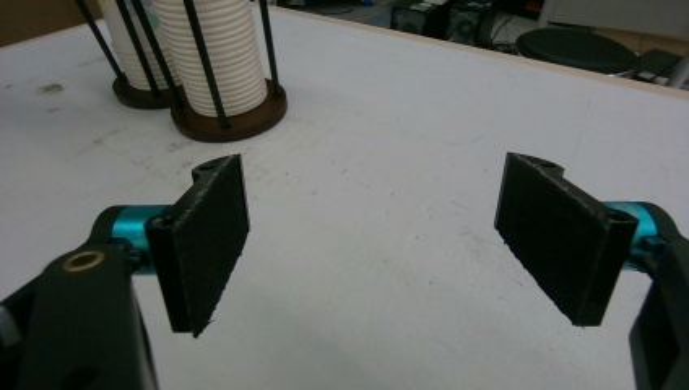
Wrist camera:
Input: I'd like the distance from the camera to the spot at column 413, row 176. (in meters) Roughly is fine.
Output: 0.27 m
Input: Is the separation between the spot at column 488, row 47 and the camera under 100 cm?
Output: No
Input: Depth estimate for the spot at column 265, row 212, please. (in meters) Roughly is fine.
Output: 0.24 m
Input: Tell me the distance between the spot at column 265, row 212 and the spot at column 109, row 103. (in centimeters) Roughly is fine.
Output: 24 cm
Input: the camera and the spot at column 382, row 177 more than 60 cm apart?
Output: No
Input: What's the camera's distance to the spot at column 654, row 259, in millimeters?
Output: 75 mm
